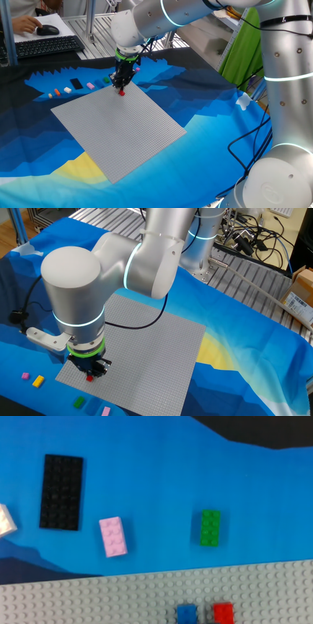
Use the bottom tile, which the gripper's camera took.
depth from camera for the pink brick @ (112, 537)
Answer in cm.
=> 27.4 centimetres.
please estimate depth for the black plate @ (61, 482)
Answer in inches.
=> 11.0 inches.
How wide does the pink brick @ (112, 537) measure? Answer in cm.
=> 1.9 centimetres.
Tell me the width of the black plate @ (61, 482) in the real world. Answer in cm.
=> 3.3 centimetres.
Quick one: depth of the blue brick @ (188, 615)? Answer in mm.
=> 273 millimetres.
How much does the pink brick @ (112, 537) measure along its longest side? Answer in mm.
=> 32 millimetres.
